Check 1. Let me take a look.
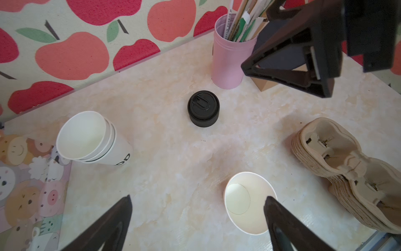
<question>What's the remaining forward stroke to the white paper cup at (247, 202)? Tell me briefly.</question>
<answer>15.3 cm along the approach axis.</answer>
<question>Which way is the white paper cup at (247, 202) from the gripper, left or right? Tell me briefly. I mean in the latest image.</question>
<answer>Going by the photo, right.</answer>
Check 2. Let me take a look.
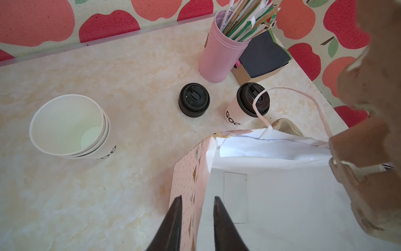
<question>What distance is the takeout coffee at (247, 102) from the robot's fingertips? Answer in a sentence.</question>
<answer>I'd put it at 28.4 cm.</answer>
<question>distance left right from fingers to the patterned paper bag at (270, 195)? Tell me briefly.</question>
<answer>Looks like 15.8 cm right.</answer>
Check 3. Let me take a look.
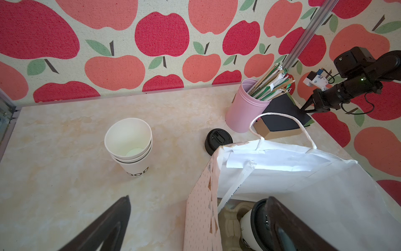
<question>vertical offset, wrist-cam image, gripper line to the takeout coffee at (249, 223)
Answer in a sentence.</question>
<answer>The takeout coffee at (249, 223) is 19.6 cm down.</answer>
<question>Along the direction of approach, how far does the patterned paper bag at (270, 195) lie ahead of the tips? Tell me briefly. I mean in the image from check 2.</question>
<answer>13.5 cm forward.</answer>
